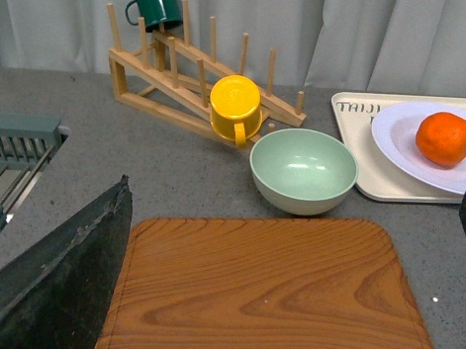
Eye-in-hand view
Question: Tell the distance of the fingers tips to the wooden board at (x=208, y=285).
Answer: Roughly 335 mm.

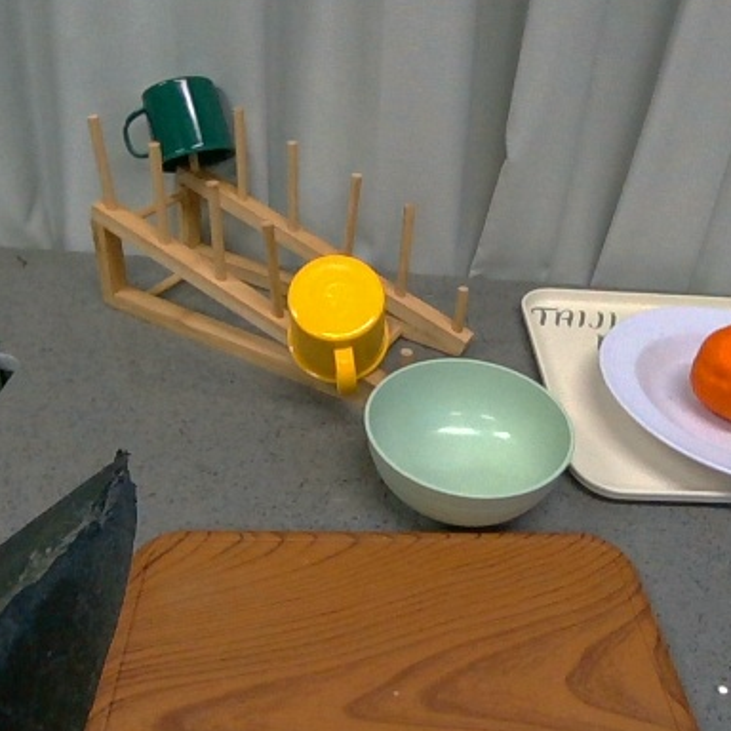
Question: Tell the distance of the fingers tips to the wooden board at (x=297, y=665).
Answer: Roughly 330 mm.

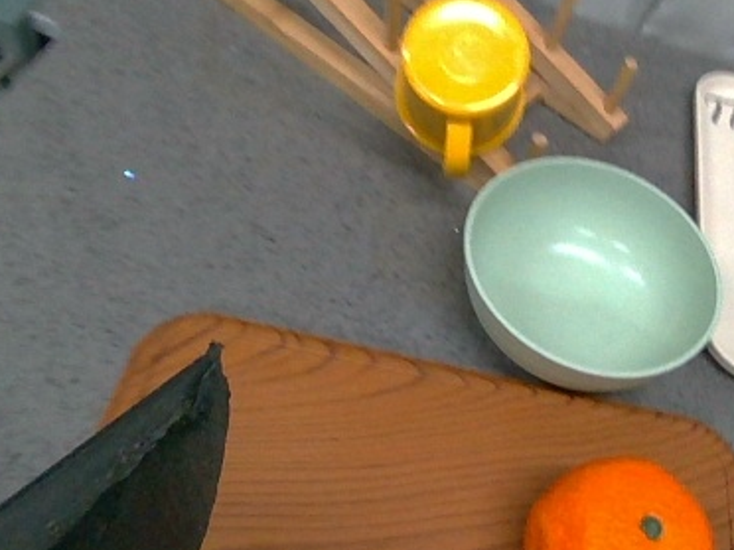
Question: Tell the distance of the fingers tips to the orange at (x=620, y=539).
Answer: Roughly 212 mm.

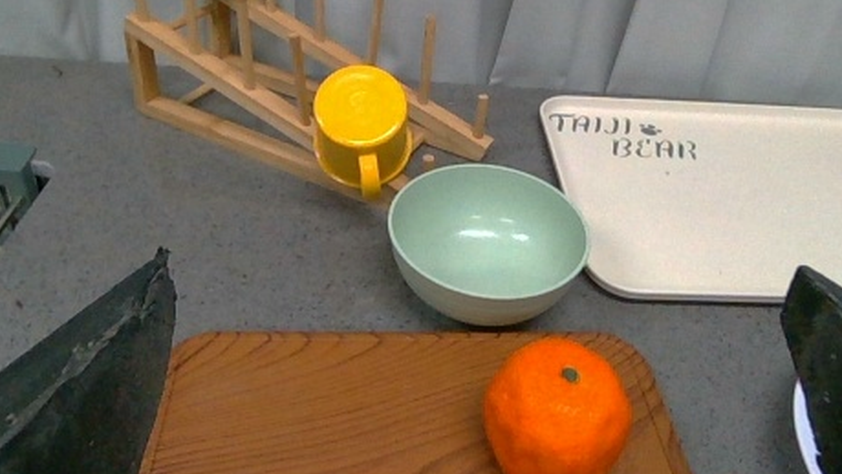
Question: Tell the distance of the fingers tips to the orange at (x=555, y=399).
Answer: Roughly 279 mm.

